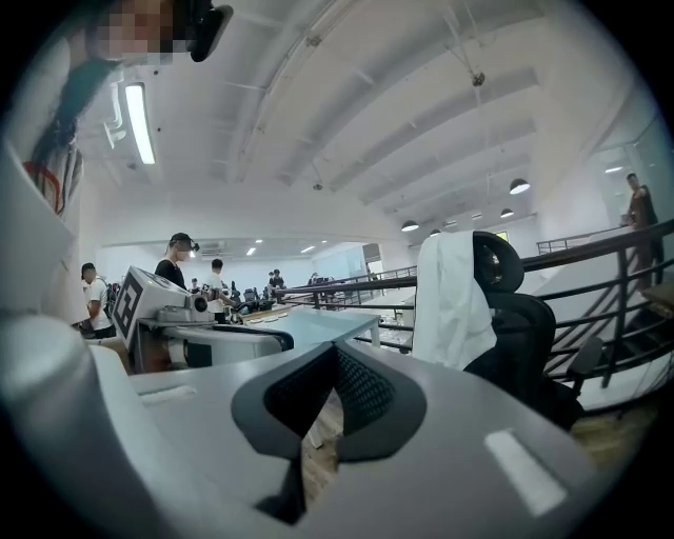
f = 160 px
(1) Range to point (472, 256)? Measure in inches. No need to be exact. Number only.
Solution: 11
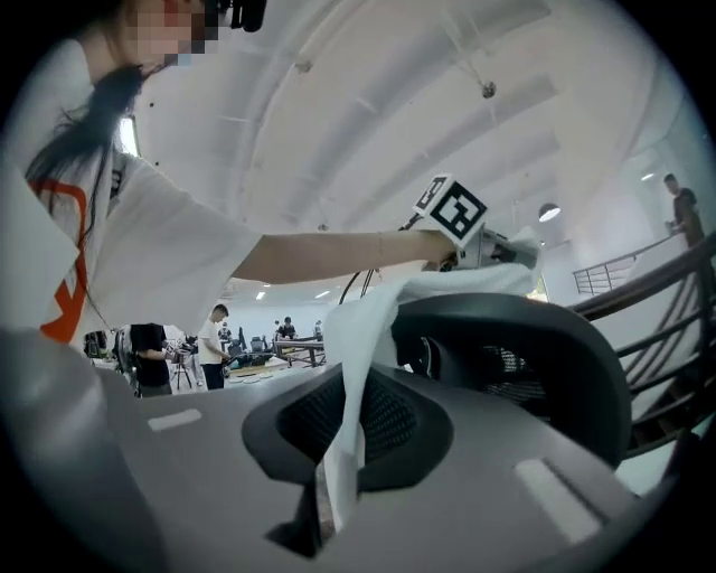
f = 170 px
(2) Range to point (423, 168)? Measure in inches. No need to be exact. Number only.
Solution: 109
